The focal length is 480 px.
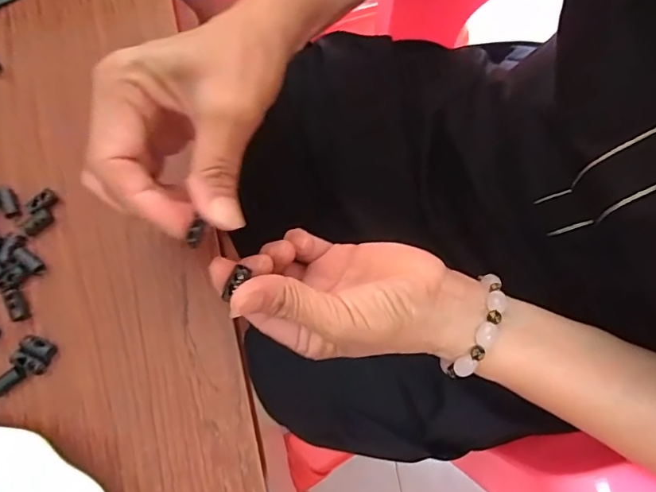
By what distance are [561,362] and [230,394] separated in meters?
0.190

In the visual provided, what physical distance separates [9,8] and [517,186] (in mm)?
387

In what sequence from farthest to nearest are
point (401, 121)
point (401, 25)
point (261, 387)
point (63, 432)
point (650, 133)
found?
point (401, 121), point (401, 25), point (261, 387), point (63, 432), point (650, 133)

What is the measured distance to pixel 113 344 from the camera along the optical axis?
29.4 centimetres

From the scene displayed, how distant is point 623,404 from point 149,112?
28.1cm

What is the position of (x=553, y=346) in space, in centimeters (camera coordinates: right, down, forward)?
(12.6, 5.6, 25.7)

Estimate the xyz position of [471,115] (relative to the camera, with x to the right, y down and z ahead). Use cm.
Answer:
(12.4, -11.3, 40.2)

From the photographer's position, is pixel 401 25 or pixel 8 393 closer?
pixel 8 393

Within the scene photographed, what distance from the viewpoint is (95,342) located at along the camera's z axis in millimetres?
295

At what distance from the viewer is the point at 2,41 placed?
0.346m

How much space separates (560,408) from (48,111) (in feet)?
1.228

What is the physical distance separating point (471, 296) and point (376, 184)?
241mm

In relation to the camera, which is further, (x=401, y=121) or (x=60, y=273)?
(x=401, y=121)

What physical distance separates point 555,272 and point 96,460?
301 millimetres

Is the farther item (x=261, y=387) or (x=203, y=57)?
(x=261, y=387)

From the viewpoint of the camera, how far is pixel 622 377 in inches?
9.77

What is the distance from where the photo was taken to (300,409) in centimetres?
39.8

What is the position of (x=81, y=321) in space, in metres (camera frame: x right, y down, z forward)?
(-0.148, 0.046, 0.299)

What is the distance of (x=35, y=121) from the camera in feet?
1.097

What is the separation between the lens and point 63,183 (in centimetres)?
32.3

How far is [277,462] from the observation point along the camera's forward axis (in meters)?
0.699

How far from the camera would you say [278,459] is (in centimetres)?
70.3

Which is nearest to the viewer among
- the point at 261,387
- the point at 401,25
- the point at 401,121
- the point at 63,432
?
the point at 63,432
